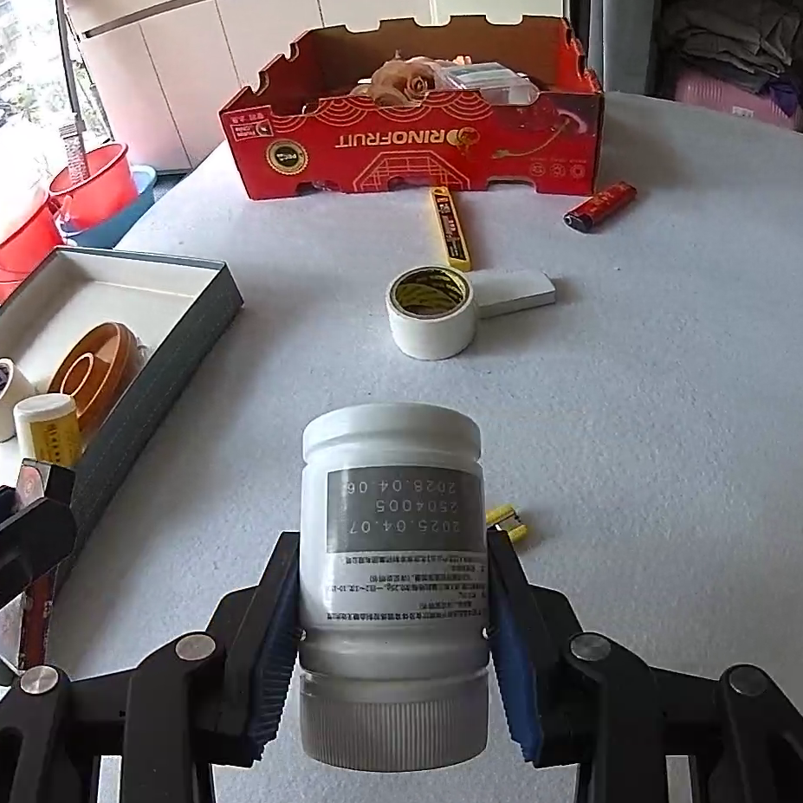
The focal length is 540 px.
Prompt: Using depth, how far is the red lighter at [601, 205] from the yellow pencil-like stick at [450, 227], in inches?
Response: around 4.5 inches

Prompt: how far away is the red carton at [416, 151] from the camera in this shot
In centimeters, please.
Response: around 36.8 centimeters

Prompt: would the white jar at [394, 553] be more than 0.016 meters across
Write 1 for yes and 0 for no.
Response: 1

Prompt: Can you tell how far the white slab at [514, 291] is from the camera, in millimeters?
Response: around 304 millimeters

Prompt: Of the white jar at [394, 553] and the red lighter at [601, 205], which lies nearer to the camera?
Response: the white jar

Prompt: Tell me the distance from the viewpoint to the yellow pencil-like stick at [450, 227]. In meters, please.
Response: around 0.351 meters

